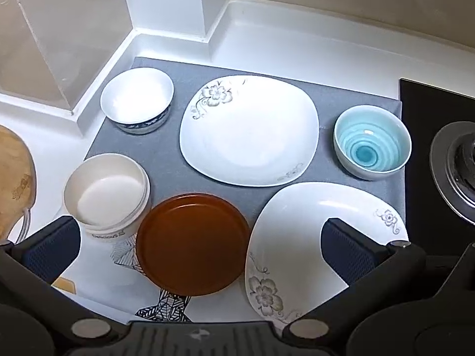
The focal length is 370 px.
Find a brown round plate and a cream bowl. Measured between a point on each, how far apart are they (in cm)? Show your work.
Brown round plate: pixel (192, 242), depth ~ 47.4 cm
Cream bowl: pixel (105, 193), depth ~ 52.1 cm
Offset across the image ~ 13.9 cm
Depth offset = 52.1 - 47.4 = 4.7 cm
Straight-line distance = sqrt(offset across the image**2 + depth offset**2) = sqrt(13.9**2 + 4.7**2) = 14.7 cm
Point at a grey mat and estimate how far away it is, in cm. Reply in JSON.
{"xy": [165, 168], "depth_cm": 55.1}
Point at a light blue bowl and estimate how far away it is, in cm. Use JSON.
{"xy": [372, 148], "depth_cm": 53.3}
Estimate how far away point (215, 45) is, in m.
0.69
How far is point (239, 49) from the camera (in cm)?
70.3
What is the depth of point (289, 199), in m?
0.49
